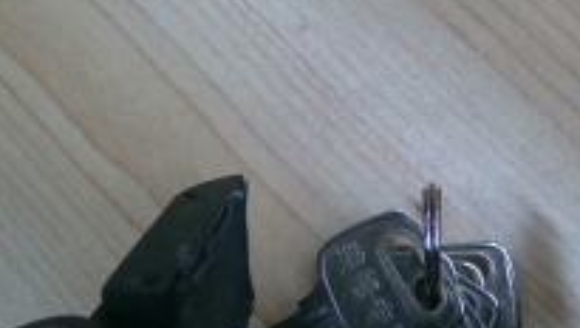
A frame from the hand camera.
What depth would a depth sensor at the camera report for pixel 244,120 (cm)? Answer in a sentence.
Its depth is about 12.3 cm.
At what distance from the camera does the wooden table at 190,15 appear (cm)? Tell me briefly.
Close to 12.9 cm.
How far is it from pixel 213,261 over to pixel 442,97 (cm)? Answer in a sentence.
It comes to 6.5 cm.
